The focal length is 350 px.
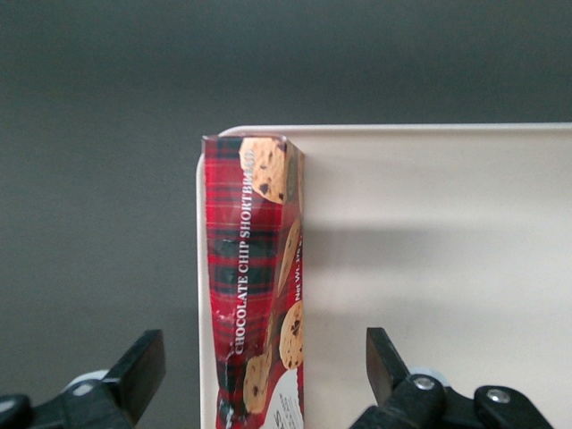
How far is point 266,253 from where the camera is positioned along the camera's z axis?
0.164 m

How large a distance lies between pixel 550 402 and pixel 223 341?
0.239 m

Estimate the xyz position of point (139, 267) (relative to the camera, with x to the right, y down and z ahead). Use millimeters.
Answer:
(-112, 36, 260)

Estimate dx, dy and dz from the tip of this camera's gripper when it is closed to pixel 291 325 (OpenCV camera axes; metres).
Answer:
(0.014, 0.021, 0.075)

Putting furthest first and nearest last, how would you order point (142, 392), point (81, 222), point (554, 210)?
point (81, 222) → point (554, 210) → point (142, 392)

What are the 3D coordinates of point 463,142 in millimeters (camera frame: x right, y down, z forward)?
(121, -53, 238)

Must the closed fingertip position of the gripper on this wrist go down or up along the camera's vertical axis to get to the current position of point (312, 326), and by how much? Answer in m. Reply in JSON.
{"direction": "down", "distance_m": 0.026}

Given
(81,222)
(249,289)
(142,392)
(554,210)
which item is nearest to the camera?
(142,392)

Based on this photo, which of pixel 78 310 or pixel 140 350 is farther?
pixel 78 310

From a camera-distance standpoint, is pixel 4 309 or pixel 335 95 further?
pixel 4 309

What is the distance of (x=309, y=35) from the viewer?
9.59 inches

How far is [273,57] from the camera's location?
246mm

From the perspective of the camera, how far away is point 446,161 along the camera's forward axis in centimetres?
24.0

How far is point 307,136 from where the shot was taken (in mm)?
245

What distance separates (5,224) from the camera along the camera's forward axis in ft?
0.872

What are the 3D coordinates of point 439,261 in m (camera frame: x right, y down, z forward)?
(0.106, 0.030, 0.243)

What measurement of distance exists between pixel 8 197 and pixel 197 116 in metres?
0.160

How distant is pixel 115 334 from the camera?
0.867 ft

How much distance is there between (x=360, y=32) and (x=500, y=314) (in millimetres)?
221

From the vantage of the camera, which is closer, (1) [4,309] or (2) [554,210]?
(2) [554,210]

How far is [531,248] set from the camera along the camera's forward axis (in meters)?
0.238

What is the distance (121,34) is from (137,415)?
253mm

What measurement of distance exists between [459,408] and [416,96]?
0.665 ft

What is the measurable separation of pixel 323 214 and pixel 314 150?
0.151ft

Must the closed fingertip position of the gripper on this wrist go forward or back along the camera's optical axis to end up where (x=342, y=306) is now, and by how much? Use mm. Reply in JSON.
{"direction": "forward", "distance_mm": 86}

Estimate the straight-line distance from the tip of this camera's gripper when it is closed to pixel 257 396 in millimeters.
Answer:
38

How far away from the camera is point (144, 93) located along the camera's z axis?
254 millimetres
